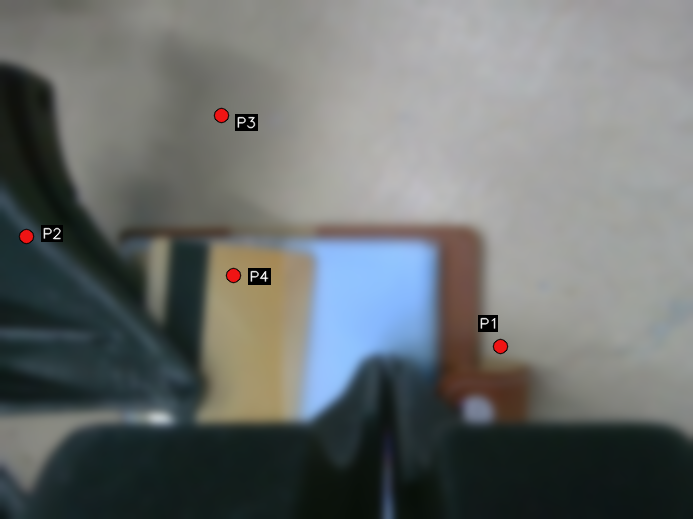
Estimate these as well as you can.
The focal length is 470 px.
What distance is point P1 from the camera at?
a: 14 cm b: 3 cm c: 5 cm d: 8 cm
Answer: a
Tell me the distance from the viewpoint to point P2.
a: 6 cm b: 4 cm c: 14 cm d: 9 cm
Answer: c
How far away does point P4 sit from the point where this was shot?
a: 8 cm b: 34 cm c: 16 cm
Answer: c
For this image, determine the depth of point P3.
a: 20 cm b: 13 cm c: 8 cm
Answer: a
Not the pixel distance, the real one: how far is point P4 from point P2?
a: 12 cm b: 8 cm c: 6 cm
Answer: c
